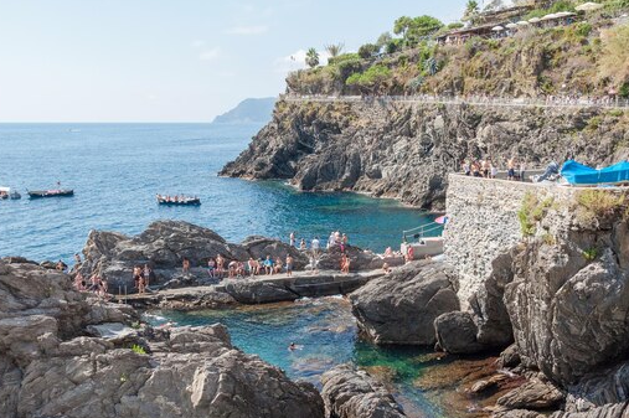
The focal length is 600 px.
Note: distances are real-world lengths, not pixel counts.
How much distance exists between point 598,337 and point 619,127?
109 ft

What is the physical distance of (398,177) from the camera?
246ft

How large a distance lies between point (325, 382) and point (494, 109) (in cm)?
4852

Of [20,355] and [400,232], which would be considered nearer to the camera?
[20,355]

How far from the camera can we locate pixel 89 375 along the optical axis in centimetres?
1694

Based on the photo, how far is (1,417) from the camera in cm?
1666

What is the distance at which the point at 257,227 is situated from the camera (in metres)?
60.8

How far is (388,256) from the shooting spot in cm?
3985

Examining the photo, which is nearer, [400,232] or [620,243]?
[620,243]

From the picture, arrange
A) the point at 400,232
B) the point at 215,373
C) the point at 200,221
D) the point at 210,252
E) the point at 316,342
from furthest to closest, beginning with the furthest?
the point at 200,221
the point at 400,232
the point at 210,252
the point at 316,342
the point at 215,373

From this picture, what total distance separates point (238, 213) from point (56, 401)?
53.1 meters

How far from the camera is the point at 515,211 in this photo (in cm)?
2298

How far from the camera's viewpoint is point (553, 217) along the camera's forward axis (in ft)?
66.7

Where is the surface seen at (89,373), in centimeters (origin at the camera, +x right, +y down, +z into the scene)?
(-637, 468, 1696)

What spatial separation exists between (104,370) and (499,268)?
14.9m

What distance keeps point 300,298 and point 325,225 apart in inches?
935

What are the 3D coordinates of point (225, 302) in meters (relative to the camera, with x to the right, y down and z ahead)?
(-5.26, 5.48, 35.29)

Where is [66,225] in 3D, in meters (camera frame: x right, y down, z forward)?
(-26.67, 1.74, 64.42)

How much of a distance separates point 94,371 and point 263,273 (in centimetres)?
2224

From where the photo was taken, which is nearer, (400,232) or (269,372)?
(269,372)

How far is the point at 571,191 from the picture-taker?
1993 centimetres

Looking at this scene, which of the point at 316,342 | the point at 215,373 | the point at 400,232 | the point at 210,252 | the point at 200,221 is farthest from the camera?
the point at 200,221

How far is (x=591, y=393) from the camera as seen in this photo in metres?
18.9
